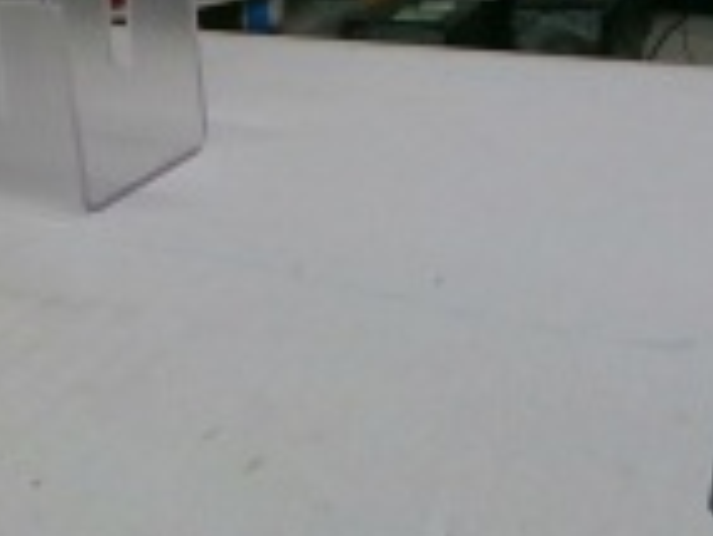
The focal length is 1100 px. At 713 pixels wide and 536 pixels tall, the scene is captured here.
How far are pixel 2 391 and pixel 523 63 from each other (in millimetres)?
279

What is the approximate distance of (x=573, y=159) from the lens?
1.194 feet

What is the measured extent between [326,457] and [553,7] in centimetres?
165.8

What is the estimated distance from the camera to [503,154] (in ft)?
1.21

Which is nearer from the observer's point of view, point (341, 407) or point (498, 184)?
point (341, 407)

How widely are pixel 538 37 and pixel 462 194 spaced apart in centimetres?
152.7

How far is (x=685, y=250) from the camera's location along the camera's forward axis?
0.30 m

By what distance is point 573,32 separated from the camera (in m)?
1.79

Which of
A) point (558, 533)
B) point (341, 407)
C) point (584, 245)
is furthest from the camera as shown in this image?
point (584, 245)

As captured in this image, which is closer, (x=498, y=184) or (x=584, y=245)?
(x=584, y=245)

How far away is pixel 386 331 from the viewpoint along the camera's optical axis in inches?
10.64

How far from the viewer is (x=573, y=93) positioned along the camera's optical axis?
0.42 meters

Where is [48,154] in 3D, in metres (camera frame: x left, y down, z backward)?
(0.097, -0.036, -0.337)

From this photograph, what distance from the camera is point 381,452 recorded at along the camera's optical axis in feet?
0.74

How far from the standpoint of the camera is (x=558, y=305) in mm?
278

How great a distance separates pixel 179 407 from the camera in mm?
242

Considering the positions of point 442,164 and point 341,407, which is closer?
point 341,407

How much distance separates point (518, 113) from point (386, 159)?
0.193 ft

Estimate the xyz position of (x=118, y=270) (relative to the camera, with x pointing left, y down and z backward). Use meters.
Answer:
(0.067, 0.001, -0.305)

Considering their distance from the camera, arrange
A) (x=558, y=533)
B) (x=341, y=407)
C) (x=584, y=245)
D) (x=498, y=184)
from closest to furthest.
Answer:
(x=558, y=533)
(x=341, y=407)
(x=584, y=245)
(x=498, y=184)

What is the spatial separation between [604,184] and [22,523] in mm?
207

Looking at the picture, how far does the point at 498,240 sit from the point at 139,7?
155 mm

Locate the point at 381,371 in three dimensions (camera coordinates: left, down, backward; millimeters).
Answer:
(-5, 23, -253)
